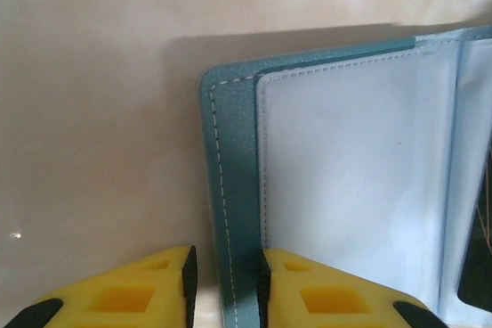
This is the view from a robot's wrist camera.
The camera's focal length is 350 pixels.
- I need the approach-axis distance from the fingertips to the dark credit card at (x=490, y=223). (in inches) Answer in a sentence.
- The dark credit card at (x=490, y=223) is 0.6 inches ahead.
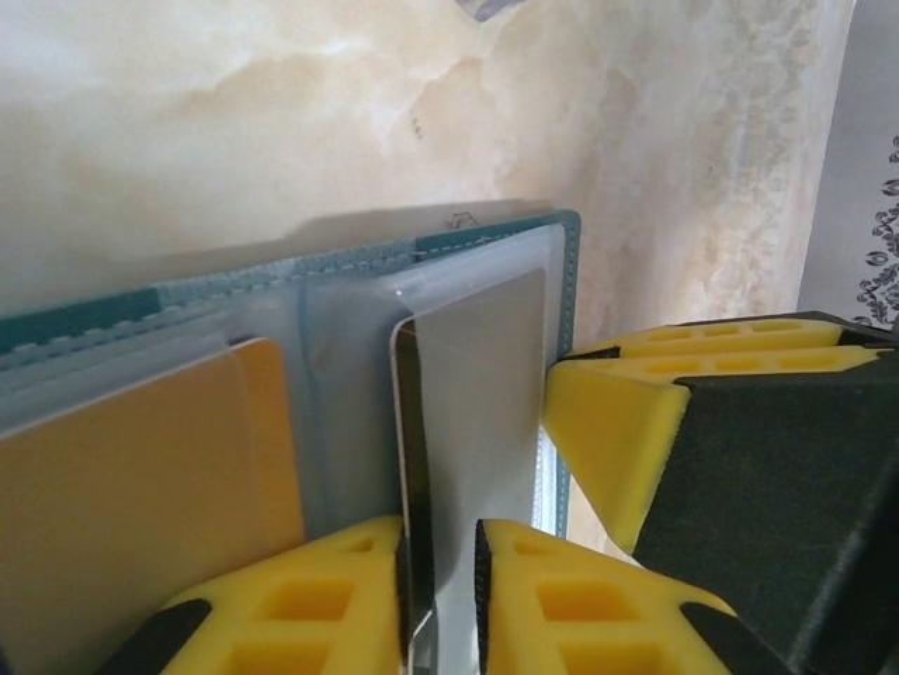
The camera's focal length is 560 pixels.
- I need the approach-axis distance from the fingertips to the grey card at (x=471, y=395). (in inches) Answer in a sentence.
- The grey card at (x=471, y=395) is 0.6 inches ahead.
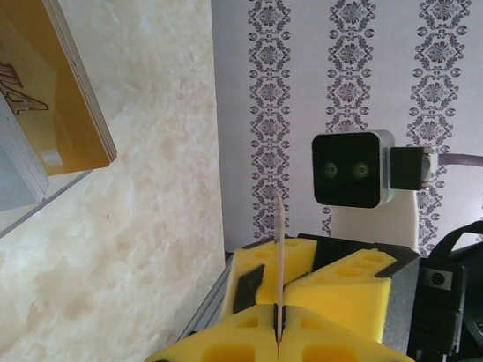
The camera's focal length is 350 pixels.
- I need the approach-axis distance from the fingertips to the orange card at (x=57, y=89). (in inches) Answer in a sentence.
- The orange card at (x=57, y=89) is 3.6 inches ahead.
